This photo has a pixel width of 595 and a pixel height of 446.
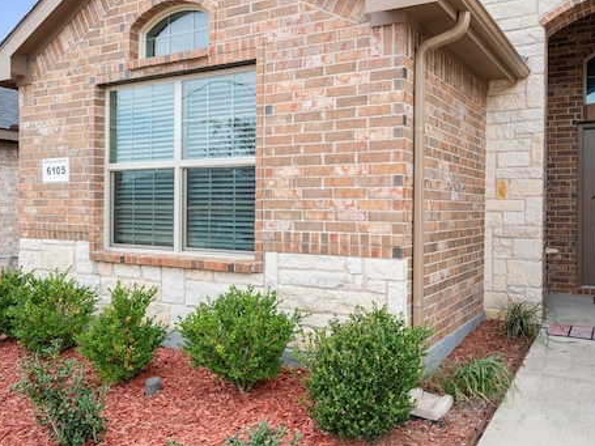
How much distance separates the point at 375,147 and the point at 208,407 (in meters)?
2.15

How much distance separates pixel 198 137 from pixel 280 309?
180 centimetres

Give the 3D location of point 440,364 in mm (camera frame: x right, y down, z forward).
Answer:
(1151, 1138, 4112)

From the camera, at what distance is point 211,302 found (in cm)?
414

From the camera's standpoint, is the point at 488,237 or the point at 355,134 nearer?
the point at 355,134

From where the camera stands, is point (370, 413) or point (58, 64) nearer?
point (370, 413)

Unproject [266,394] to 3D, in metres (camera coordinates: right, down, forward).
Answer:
(-0.22, 1.21, 3.71)

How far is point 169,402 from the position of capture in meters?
3.70

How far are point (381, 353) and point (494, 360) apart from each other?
56.3 inches

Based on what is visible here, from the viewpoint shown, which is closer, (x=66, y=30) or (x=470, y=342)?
(x=470, y=342)

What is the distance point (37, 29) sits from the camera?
5.61m

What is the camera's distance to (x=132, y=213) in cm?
543

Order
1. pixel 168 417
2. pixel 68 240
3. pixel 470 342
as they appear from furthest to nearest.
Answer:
pixel 68 240 > pixel 470 342 > pixel 168 417

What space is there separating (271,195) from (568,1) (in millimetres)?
3810

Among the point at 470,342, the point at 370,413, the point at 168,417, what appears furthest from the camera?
the point at 470,342

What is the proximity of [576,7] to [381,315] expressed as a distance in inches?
166

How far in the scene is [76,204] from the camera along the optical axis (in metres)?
5.55

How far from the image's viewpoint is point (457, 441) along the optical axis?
117 inches

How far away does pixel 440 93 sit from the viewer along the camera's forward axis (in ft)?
13.8

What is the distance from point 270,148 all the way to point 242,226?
796 mm

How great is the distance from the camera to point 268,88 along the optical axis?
4260 millimetres

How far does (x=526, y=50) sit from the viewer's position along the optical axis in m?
5.31

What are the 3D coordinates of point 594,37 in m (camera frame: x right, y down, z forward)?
(3.84, -2.41, 6.33)
